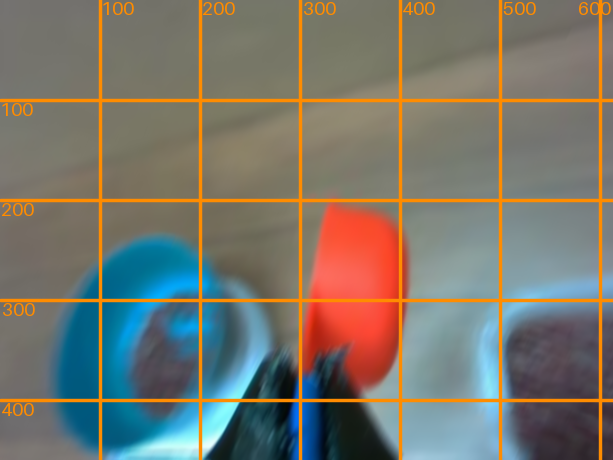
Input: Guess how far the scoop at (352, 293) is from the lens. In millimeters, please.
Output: ~123 millimetres
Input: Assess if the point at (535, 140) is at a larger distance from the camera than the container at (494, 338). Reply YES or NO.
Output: YES
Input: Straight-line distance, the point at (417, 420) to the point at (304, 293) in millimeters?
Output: ~147 millimetres
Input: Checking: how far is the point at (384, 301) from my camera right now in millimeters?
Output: ~124 millimetres
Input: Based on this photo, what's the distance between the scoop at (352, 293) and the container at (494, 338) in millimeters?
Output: ~174 millimetres
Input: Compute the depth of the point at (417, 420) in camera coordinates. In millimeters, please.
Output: ~323 millimetres
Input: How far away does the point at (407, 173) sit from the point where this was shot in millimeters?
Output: ~409 millimetres
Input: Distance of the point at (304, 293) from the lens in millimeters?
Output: ~406 millimetres
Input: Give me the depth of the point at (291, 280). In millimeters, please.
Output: ~417 millimetres
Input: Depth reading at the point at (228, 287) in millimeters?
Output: ~403 millimetres
